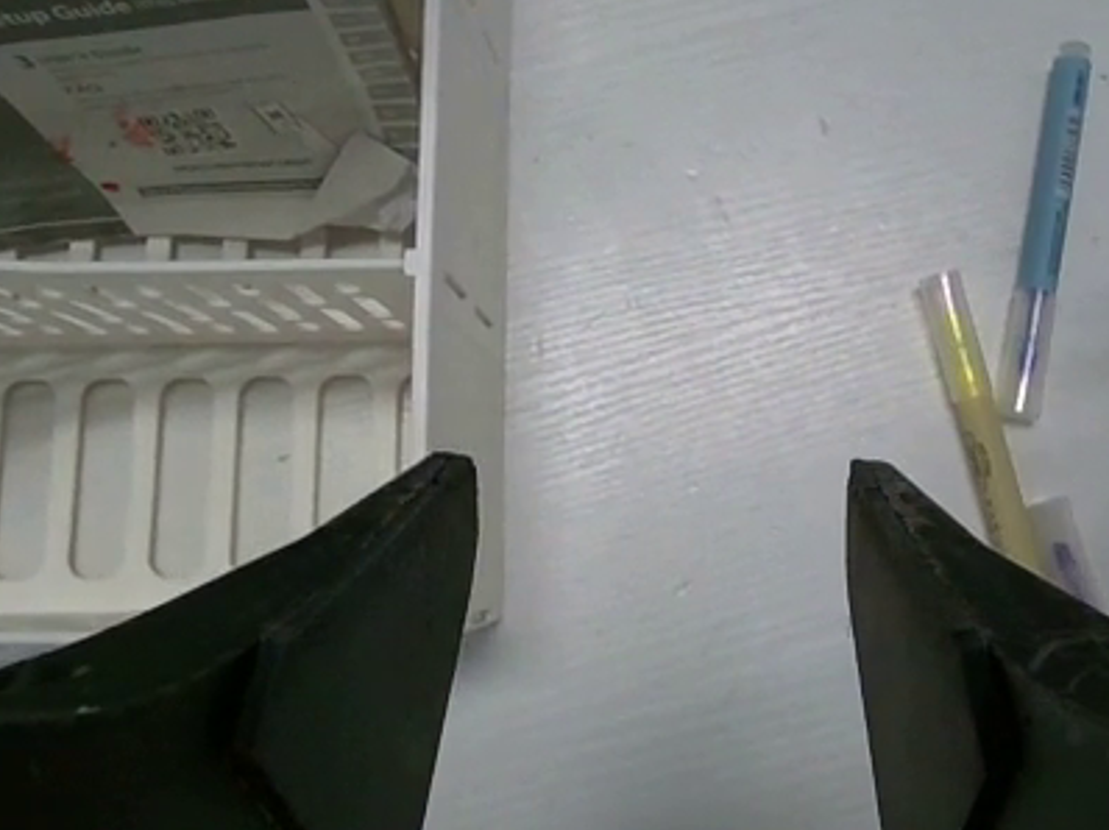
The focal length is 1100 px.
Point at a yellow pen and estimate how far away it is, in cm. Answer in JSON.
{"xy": [943, 293], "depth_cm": 32.6}
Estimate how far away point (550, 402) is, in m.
0.33
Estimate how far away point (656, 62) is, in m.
0.35
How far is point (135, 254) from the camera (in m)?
0.33
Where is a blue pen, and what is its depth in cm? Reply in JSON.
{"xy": [1065, 96], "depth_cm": 33.7}
